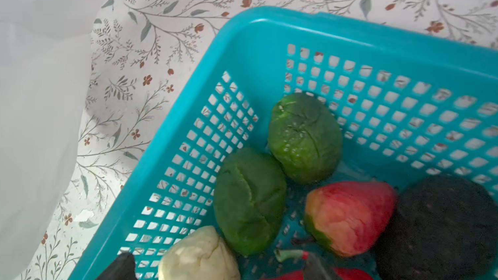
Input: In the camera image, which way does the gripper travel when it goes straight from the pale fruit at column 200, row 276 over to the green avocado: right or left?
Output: right
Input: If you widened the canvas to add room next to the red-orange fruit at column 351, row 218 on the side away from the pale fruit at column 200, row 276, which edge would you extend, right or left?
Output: right
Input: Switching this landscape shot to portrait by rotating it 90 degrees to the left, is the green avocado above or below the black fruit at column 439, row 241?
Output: below
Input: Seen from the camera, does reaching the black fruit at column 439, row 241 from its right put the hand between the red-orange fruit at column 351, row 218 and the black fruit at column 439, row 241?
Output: no
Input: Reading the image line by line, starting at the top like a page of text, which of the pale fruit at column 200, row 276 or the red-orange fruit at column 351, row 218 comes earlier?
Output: the red-orange fruit
